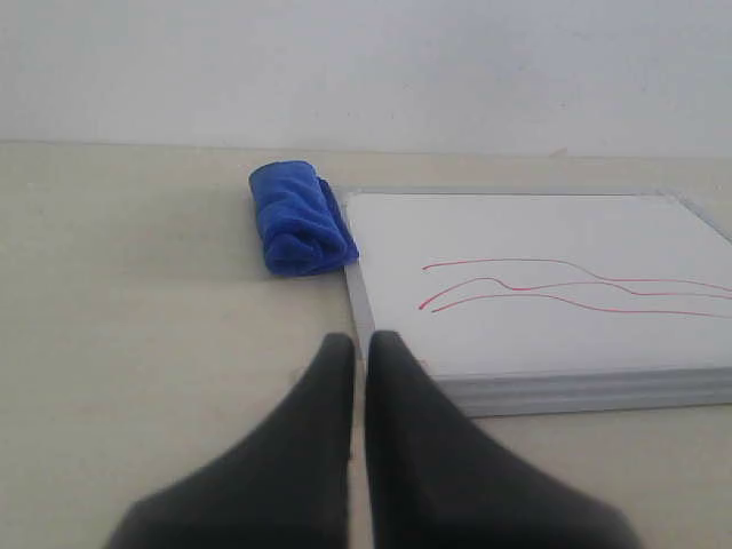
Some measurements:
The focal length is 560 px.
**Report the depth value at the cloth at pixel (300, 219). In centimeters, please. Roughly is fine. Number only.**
45

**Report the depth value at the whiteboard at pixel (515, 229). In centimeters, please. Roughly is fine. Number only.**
55

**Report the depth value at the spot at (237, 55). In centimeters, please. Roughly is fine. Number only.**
60

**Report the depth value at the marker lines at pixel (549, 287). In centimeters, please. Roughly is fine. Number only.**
47

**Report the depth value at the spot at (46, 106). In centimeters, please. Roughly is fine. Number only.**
61

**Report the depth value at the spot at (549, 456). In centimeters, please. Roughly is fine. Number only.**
33

